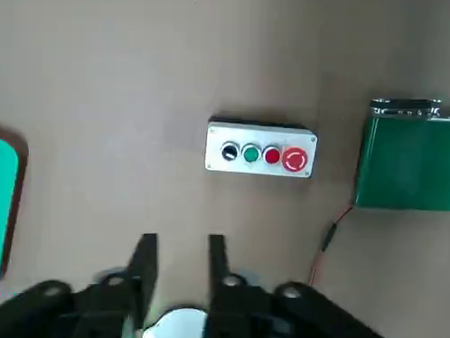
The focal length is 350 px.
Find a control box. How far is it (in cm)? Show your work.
Position in the image: (239, 147)
Opposite edges: (206, 145), (315, 153)
Size in pixels = sqrt((315 - 206)^2 + (153 - 145)^2) = 109 px
Real size: about 17.1 cm
Depth = focal length * real size / size in pixels = 350 * 17.1 / 109 = 54.9 cm
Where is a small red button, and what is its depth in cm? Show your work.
Position in the image: (295, 158)
Opposite edges: (282, 159), (307, 159)
Size in pixels = 307 - 282 = 25 px
Real size: about 3.9 cm
Depth = focal length * real size / size in pixels = 350 * 3.9 / 25 = 54.6 cm
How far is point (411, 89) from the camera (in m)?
0.583
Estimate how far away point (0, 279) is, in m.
0.703
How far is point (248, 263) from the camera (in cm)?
68.2
